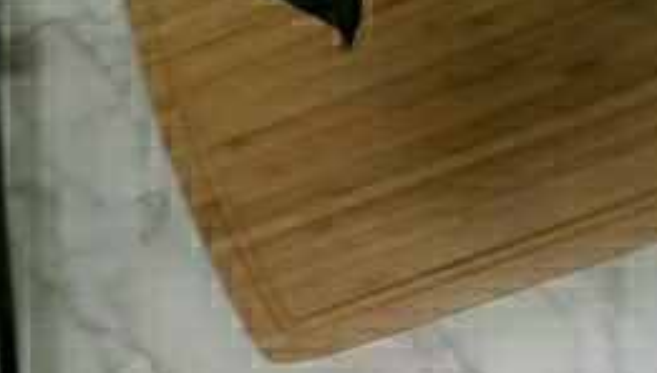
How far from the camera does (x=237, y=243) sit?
421 millimetres

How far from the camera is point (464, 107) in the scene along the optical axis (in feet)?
1.33

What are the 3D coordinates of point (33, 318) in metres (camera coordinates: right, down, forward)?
(-0.169, 0.076, 0.463)

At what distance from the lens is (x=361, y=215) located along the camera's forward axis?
0.41m

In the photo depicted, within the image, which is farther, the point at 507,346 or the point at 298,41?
the point at 298,41

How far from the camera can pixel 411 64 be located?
41.4 cm

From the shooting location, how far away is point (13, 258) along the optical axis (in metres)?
0.47

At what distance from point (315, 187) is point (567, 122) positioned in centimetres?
13.6

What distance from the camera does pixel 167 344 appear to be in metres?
0.44

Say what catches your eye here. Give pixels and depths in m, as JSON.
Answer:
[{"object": "cutting board", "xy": [504, 170], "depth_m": 0.395}]

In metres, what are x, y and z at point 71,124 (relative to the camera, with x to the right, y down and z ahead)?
(-0.150, -0.036, 0.474)

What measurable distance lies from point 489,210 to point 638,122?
8.7 centimetres

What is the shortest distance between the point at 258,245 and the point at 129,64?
0.14 m

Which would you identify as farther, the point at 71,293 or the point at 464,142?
the point at 71,293

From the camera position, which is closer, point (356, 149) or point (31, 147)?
point (356, 149)

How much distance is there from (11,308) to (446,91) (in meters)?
0.24

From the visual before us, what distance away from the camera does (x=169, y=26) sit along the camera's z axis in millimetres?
455

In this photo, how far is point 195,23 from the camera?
1.479 feet
